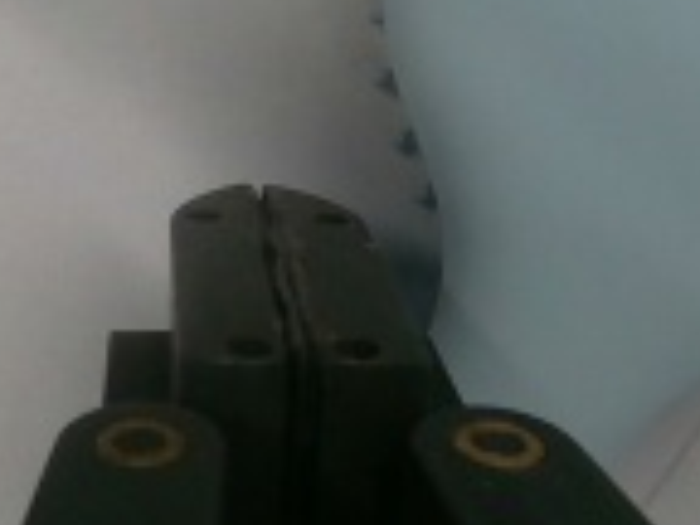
| closer one (the point at (347, 298), the point at (192, 36)) | point at (347, 298) |
| the point at (182, 211) distance from lens (inches) | 4.7 |
| the point at (551, 435) ↔ the point at (192, 36) distance (inches) | 2.9 |
| closer one (the point at (551, 435), the point at (644, 250)) | point at (551, 435) |
| the point at (614, 114) depth estimate (inches) | 4.1 |
| 3D dist the point at (182, 211) to the point at (85, 294) (inches) | 0.6 |
| lens-to-point at (85, 294) distance (inches) | 4.8 |
